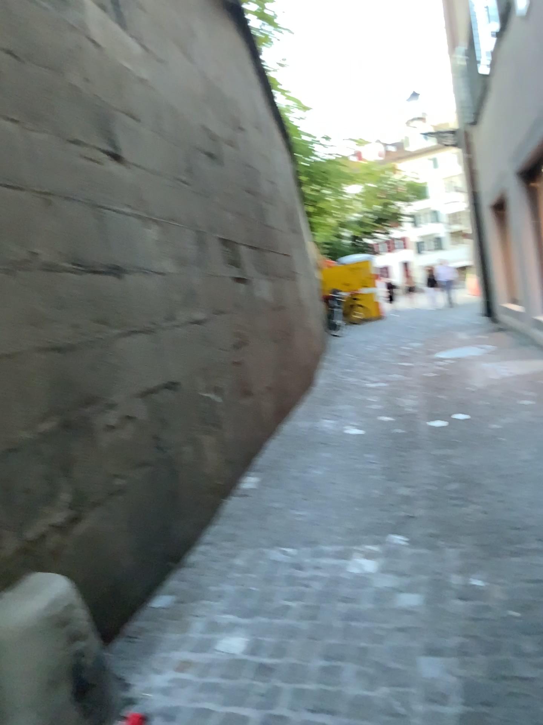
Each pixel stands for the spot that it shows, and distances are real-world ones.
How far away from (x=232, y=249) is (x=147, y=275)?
1272mm

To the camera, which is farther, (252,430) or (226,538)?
(252,430)

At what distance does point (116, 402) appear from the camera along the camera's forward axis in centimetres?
257

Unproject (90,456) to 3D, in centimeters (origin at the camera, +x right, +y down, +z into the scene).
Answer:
(-73, 41, 242)

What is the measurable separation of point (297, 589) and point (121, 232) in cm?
176

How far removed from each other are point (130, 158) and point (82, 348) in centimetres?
108

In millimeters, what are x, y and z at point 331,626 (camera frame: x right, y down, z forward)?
(222, 990, 2188)

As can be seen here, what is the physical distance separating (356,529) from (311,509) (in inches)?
14.7

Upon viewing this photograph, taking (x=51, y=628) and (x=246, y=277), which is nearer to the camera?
(x=51, y=628)

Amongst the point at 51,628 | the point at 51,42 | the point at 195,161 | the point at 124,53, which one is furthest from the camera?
the point at 195,161

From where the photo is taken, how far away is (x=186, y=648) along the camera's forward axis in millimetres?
2176

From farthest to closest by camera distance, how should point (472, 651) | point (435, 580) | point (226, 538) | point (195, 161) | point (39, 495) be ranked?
point (195, 161)
point (226, 538)
point (435, 580)
point (39, 495)
point (472, 651)

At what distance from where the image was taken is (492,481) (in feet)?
10.7

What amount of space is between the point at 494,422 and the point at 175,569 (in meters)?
2.50

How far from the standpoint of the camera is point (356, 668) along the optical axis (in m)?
1.93

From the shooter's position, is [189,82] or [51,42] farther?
[189,82]

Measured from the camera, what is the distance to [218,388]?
3.46 m

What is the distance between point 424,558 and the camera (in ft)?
8.40

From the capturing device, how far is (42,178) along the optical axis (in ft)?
7.92

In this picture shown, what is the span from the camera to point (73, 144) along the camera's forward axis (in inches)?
104

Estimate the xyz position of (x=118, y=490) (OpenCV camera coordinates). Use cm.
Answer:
(-64, 57, 252)

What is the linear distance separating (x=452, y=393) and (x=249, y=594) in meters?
3.00

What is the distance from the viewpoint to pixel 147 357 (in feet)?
9.12
